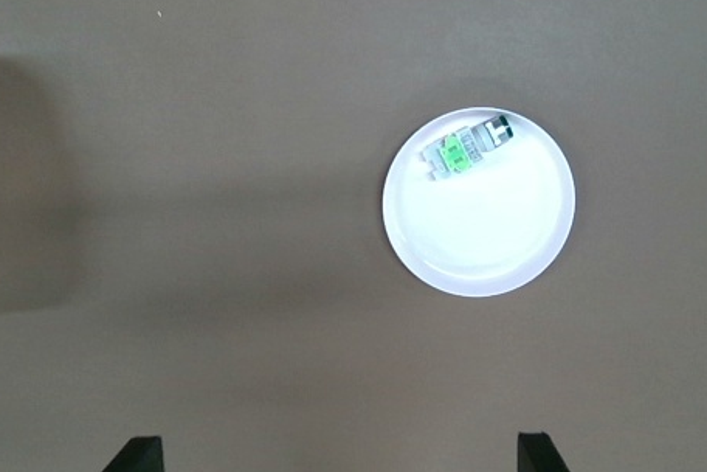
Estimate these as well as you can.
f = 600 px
Alignment to the small green-and-grey component at (465,149), two components please: lateral and vertical.
1. right by 0.093 metres, up by 0.085 metres 2. right by 0.093 metres, down by 0.085 metres 3. left by 0.093 metres, up by 0.085 metres 4. left by 0.093 metres, down by 0.085 metres
1. right by 0.093 metres, up by 0.085 metres
What forward advance puts the fingertips level with the small green-and-grey component at (465,149)?
1. 0.210 metres 2. 0.057 metres 3. 0.402 metres 4. 0.110 metres
3. 0.402 metres
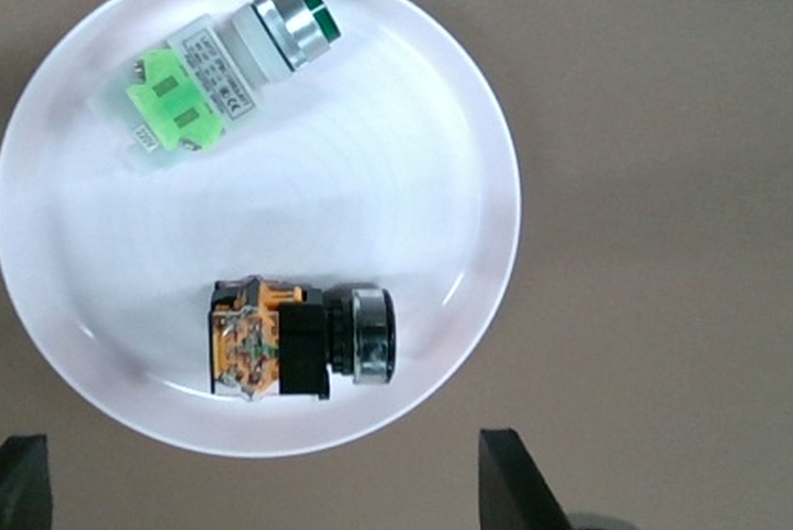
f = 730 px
What forward advance puts the fingertips level with the orange switch at (302,338)?
1. 0.095 metres 2. 0.929 metres 3. 0.434 metres 4. 0.203 metres
1. 0.095 metres
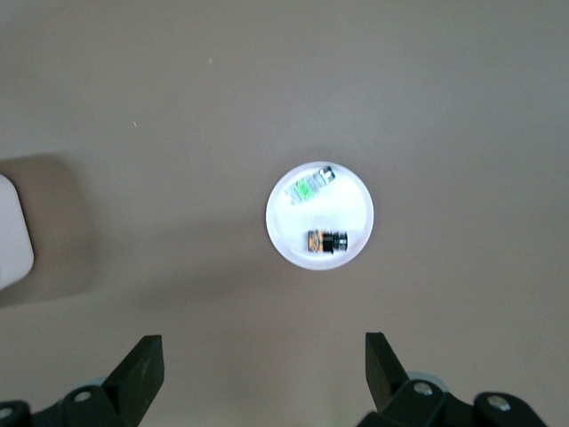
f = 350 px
What forward advance puts the fingertips level with the green-and-grey component at (308,189)?
1. 0.414 metres 2. 0.838 metres
1. 0.414 metres
